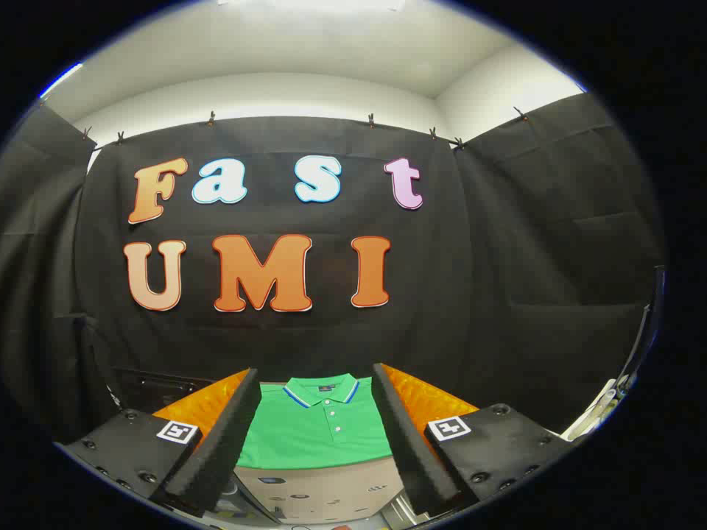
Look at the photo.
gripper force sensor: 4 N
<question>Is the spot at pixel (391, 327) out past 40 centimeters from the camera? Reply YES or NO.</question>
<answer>YES</answer>
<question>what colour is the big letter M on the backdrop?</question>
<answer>The M is orange.</answer>
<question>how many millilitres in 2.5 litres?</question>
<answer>2500 ml</answer>
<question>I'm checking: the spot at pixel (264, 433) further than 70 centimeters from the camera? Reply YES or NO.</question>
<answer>NO</answer>
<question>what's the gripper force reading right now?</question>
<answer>The gripper force sensor reads 4 N.</answer>
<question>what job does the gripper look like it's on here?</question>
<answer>It looks like it's handling or folding a shirt laid out in front of it.</answer>
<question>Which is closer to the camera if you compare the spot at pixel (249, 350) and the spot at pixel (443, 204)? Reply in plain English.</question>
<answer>From the camera's viewpoint, the closer of the spot at pixel (249, 350) and the spot at pixel (443, 204) is the spot at pixel (249, 350).</answer>
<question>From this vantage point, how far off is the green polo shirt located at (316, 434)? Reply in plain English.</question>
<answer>The green polo shirt located at (316, 434) appears at a camera distance of 31.2 centimeters.</answer>
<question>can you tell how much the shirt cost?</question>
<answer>No, the photo doesn't show what the shirt cost.</answer>
